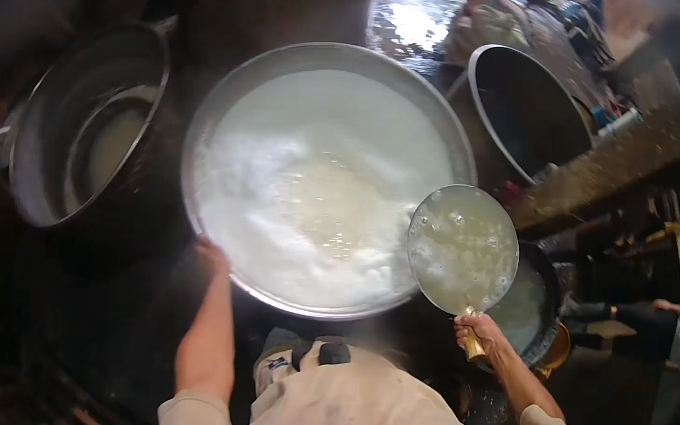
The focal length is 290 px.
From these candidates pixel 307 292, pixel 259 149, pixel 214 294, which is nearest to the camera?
pixel 214 294

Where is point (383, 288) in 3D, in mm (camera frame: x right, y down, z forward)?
(107, 196, 712)

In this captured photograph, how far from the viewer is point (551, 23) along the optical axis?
240.8 cm

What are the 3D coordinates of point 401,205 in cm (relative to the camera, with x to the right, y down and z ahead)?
(17.1, -1.8, 79.5)

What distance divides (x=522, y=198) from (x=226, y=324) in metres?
0.873

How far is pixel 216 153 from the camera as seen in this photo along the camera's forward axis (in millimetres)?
728

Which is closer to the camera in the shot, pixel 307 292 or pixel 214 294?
pixel 214 294

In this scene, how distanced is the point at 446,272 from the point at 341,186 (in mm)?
373

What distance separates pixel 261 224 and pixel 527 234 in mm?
802

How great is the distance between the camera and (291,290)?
685mm

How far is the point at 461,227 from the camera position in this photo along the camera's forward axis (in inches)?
23.09

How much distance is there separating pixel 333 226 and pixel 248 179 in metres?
0.261

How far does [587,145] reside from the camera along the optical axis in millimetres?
977

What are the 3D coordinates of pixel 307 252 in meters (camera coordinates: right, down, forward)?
(-0.084, 0.102, 0.733)

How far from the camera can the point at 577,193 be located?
0.548m

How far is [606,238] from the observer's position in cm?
151.4

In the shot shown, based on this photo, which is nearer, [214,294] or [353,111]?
[214,294]

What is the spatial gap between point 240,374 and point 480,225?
113.0cm

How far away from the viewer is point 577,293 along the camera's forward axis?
6.174ft

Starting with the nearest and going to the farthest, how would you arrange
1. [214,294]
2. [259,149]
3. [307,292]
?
[214,294]
[307,292]
[259,149]

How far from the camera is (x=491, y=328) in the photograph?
47.2 centimetres

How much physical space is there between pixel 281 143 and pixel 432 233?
47.7cm
